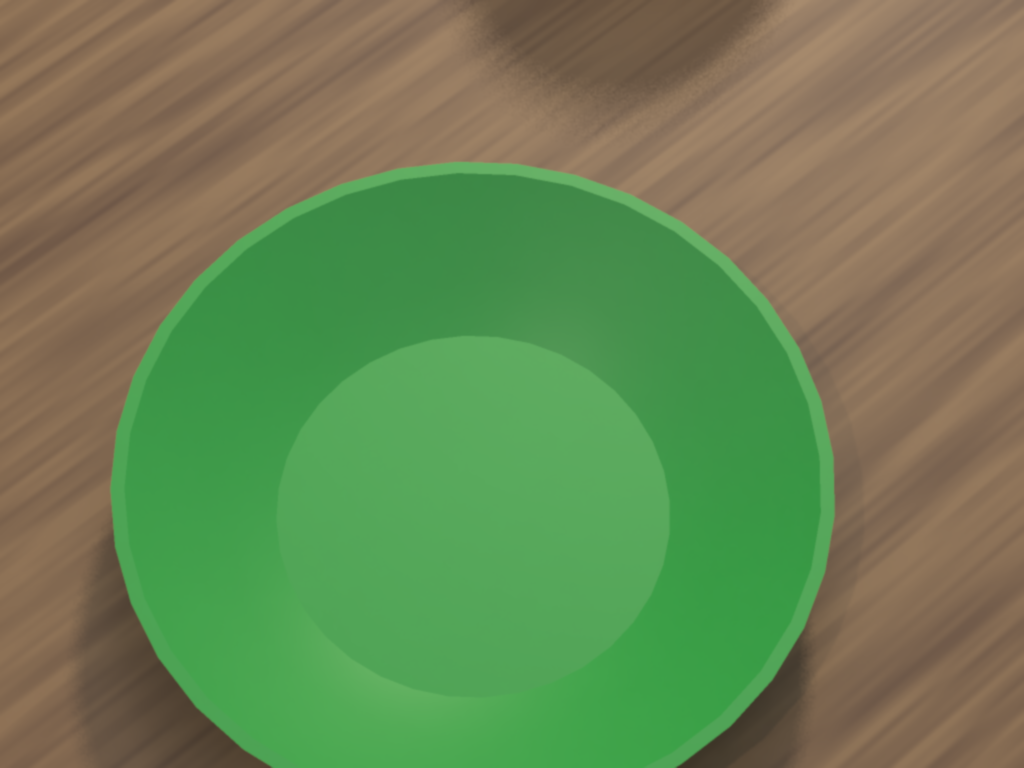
please estimate depth for the plate @ (472, 480)
Use centimeters.
59.4

the depth at the surface at (167, 356) in centimeters?
58.5

The surface at (150, 546) — depth in centimeters?
56.7

How far from the camera would you say the surface at (513, 705) is in centimeters?
56.9

What depth would a depth sensor at the camera report for the surface at (688, 509) in centimeters?
59.0

Please report the distance between the lens and the surface at (26, 584). Use centimeters.
58.6

Find the depth of the surface at (549, 66). Use centimeters.
64.8

